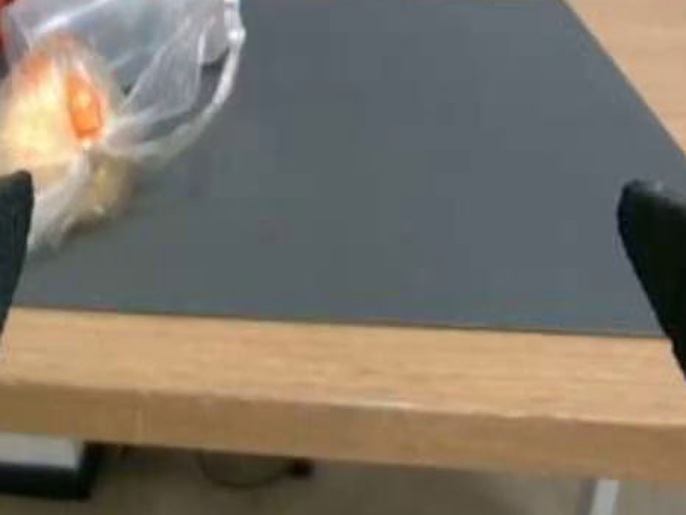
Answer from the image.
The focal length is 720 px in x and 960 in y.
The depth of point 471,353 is 27 cm.
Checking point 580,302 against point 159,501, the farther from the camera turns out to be point 159,501.
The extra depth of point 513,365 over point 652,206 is 15 cm.
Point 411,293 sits 29 cm from the camera.
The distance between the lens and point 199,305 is 29 cm.
